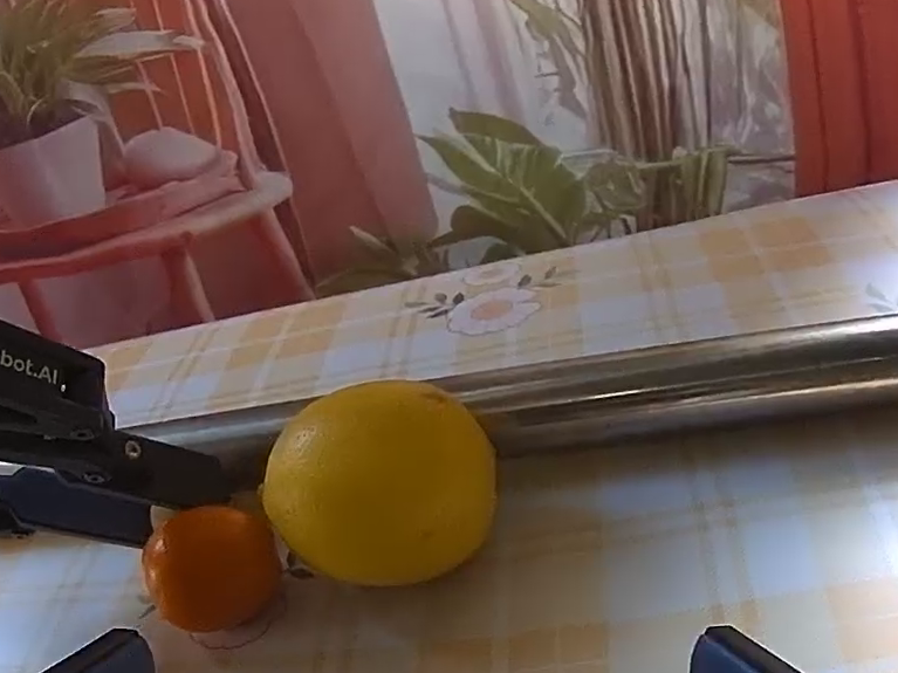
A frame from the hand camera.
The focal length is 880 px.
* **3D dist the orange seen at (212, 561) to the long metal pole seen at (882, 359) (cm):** 20.1
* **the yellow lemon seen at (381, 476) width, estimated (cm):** 6.1
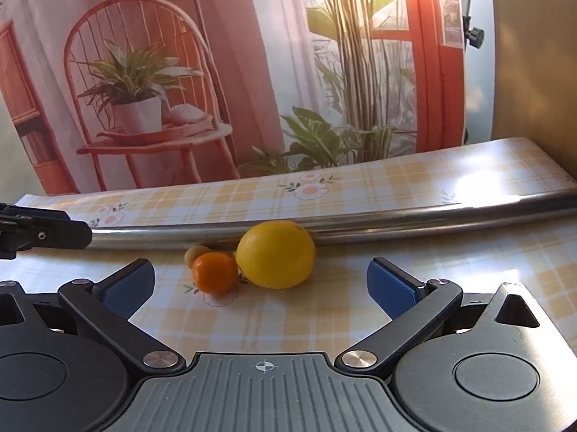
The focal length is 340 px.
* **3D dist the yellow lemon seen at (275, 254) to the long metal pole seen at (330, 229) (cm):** 6.5
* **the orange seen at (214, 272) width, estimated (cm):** 3.8
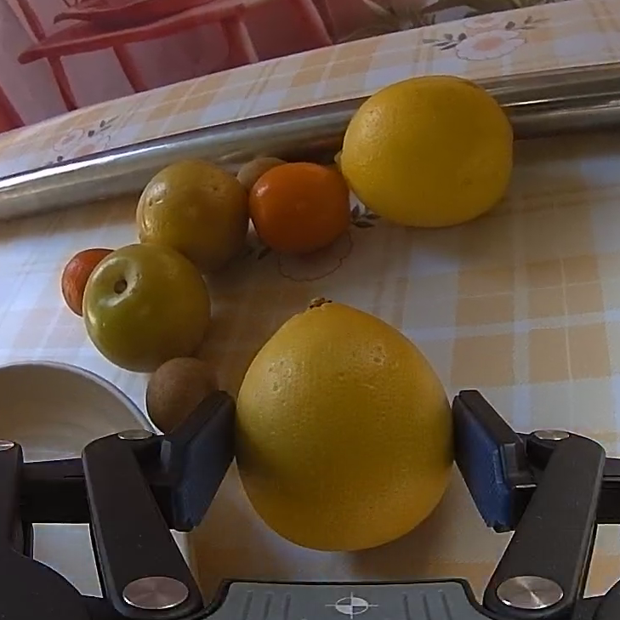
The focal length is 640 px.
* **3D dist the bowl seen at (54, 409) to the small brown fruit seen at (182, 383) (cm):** 6.0
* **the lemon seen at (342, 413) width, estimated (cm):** 4.4
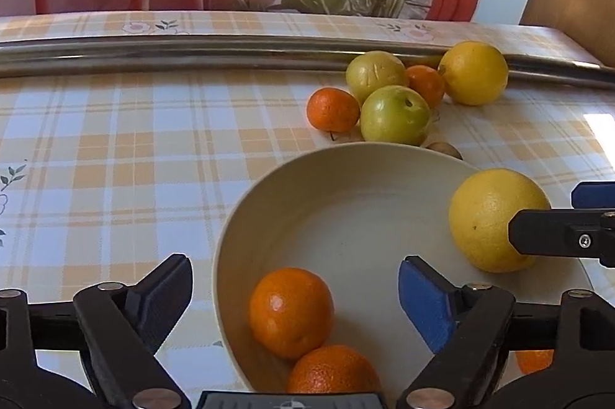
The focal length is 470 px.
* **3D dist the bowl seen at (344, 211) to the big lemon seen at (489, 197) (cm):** 8.0
